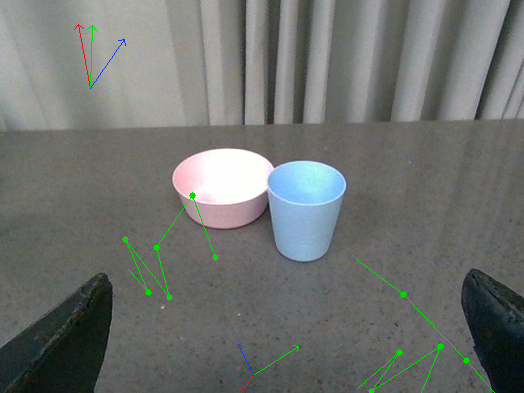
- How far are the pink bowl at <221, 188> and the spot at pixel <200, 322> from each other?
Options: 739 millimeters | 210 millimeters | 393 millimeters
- 210 millimeters
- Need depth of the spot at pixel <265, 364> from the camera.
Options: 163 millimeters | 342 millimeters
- 342 millimeters
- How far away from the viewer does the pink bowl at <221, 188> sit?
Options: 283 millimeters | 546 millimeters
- 546 millimeters
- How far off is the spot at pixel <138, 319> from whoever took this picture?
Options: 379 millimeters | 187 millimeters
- 379 millimeters
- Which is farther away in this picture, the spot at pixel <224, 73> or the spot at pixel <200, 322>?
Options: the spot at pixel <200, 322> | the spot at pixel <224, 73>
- the spot at pixel <224, 73>
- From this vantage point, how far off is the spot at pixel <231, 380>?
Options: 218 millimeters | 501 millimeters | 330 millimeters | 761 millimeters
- 330 millimeters
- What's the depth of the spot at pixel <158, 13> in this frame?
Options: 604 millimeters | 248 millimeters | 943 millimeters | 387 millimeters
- 604 millimeters
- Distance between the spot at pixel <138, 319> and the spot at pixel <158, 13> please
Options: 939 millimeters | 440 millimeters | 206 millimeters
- 440 millimeters
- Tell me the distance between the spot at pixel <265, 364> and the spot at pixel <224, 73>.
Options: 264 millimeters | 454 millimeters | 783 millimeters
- 454 millimeters
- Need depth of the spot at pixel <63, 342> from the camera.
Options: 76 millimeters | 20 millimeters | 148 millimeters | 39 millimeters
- 76 millimeters
